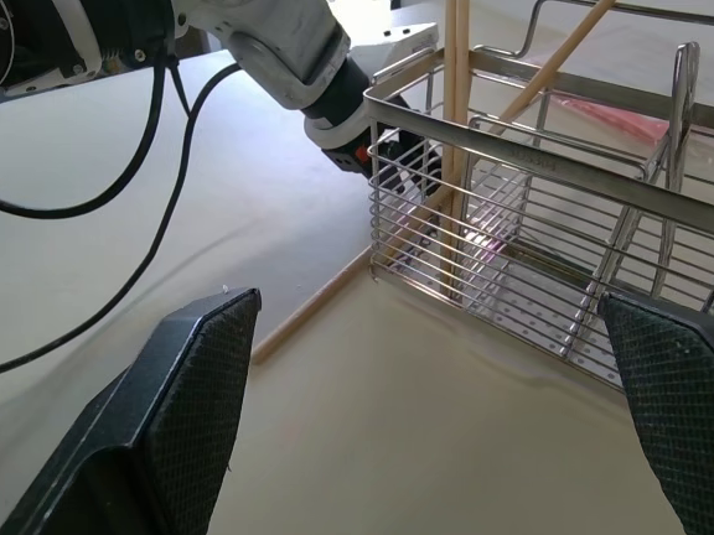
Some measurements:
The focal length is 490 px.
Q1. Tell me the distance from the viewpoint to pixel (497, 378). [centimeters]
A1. 29.0

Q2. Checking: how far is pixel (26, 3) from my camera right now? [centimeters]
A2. 19.8

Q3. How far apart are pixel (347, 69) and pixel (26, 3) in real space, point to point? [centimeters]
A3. 17.7

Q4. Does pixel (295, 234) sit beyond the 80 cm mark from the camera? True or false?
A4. False.

